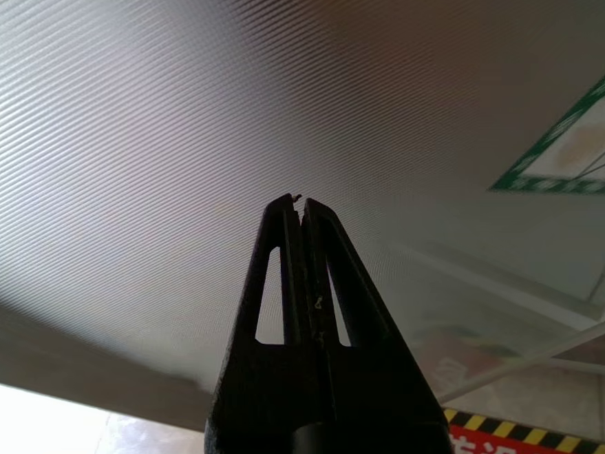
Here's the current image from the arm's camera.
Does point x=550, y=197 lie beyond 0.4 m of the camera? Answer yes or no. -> yes
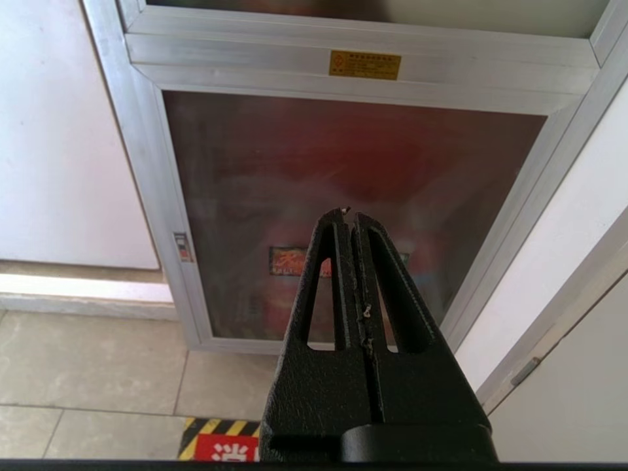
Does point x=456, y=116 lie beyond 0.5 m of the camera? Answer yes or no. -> yes
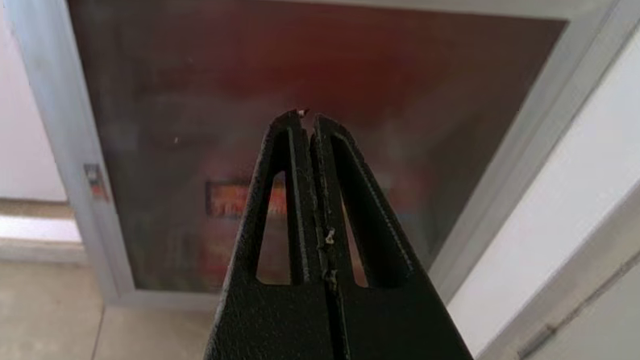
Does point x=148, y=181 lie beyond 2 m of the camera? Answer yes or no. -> no
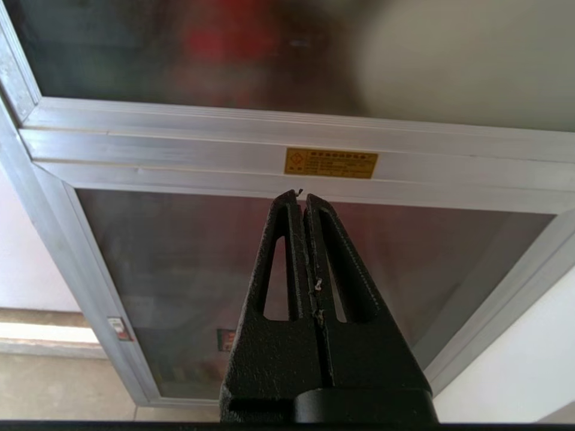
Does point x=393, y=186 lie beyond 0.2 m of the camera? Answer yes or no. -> yes
